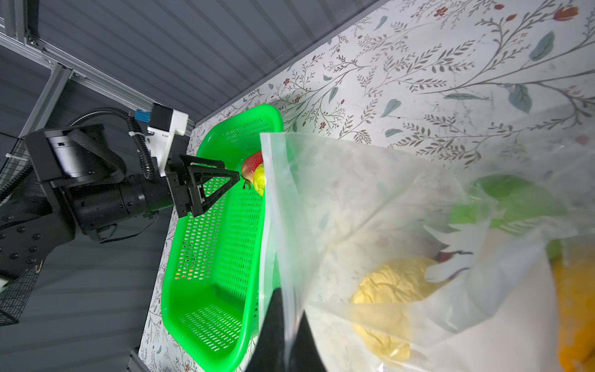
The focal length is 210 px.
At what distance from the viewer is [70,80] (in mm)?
614

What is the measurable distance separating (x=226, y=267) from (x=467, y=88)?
0.481 m

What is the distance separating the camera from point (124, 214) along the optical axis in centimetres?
27.7

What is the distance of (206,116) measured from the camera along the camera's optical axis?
81.9 cm

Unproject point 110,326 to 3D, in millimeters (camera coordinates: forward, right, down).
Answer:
(611, -515, 400)

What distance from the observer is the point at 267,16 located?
45.7 cm

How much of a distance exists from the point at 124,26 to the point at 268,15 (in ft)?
1.167

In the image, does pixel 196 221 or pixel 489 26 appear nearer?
pixel 489 26

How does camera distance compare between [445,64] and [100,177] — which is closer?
[100,177]

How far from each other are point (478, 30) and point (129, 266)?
3.084ft

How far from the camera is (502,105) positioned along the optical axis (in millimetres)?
226

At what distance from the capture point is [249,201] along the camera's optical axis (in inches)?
18.08

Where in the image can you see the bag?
(370, 193)

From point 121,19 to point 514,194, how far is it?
0.764 meters

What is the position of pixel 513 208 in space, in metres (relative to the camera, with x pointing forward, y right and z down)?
(0.194, 0.211, 0.025)

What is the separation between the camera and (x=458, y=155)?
0.240m

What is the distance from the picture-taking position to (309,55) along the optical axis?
47.2cm

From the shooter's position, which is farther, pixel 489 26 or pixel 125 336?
pixel 125 336
